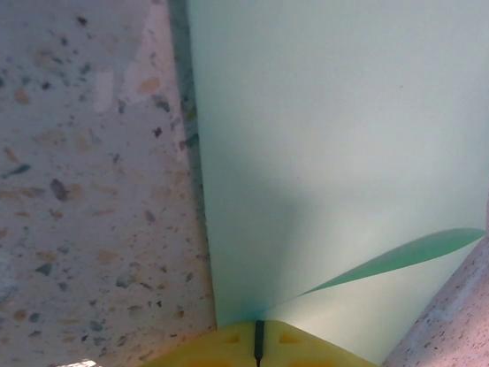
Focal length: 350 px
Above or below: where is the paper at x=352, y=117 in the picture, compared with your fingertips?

The paper at x=352, y=117 appears above the fingertips in the picture.

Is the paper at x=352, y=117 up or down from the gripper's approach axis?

It's up in the gripper's frame.

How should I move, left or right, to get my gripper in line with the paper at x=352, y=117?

Going by the photo, right.

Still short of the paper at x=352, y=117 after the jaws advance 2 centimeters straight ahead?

no

